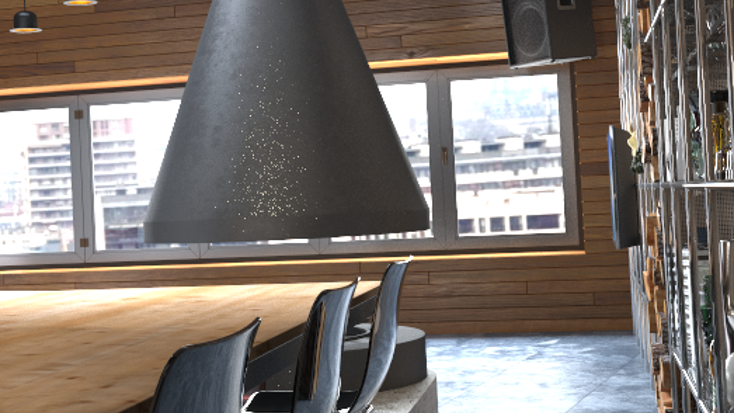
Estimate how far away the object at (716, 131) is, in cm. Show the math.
Endpoints: (712, 91), (713, 177)
Physical span ≈ 25.9 cm
Apparent span = sqrt((713 - 712)^2 + (177 - 91)^2) = 86 px
Focal length ≈ 1240 px
Depth = focal length * physical span / apparent span = 1240 * 25.9 / 86 = 373.4 cm
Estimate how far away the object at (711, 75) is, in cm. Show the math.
Endpoints: (644, 64), (725, 77)
Physical span ≈ 29.6 cm
Apparent span = sqrt((725 - 644)^2 + (77 - 64)^2) = 82 px
Depth = focal length * physical span / apparent span = 1240 * 29.6 / 82 = 447.6 cm
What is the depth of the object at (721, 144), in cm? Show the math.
Endpoints: (720, 108), (723, 180)
Physical span ≈ 18.3 cm
Apparent span = sqrt((723 - 720)^2 + (180 - 108)^2) = 72 px
Depth = focal length * physical span / apparent span = 1240 * 18.3 / 72 = 315.2 cm
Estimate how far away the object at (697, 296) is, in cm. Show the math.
Endpoints: (688, 248), (694, 346)
Physical span ≈ 33.6 cm
Apparent span = sqrt((694 - 688)^2 + (346 - 248)^2) = 98 px
Depth = focal length * physical span / apparent span = 1240 * 33.6 / 98 = 425.1 cm
